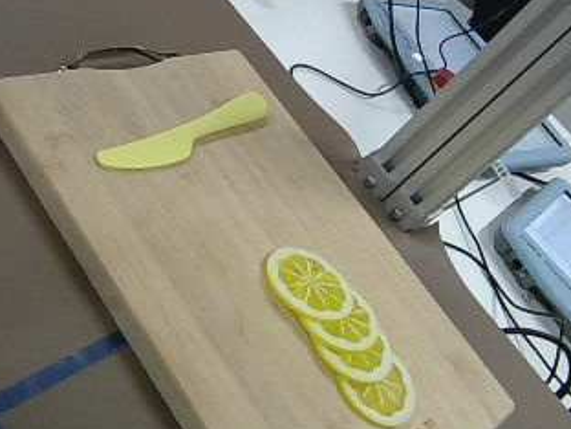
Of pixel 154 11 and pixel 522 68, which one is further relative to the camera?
pixel 154 11

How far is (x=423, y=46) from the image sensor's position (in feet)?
3.622

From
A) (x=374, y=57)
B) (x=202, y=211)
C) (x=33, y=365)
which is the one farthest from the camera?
(x=374, y=57)

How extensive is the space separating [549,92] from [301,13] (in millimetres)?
511

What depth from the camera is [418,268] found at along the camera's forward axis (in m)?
0.636

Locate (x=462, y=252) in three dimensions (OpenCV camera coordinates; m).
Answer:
(0.183, 0.038, 0.911)

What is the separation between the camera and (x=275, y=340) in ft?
1.619

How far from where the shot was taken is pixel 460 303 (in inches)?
25.61

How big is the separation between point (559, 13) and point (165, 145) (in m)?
0.267

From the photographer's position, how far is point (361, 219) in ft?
2.029

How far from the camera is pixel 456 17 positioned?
4.076 feet

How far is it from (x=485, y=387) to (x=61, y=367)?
0.296 m

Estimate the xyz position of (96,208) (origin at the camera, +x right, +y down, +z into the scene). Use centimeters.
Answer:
(-10.7, -0.3, 47.2)

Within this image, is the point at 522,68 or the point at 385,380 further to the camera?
the point at 522,68

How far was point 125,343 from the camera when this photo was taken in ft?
1.481

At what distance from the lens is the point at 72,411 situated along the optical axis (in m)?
0.409

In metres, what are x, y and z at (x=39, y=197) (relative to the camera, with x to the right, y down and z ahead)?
(-0.139, -0.010, 0.470)

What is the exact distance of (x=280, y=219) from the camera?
22.23 inches

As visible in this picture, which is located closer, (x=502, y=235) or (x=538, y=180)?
(x=502, y=235)

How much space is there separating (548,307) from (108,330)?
1.997ft

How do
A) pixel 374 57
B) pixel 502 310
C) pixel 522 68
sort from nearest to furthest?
1. pixel 522 68
2. pixel 502 310
3. pixel 374 57

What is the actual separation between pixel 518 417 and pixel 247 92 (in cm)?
29.8

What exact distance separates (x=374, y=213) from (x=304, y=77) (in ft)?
1.109
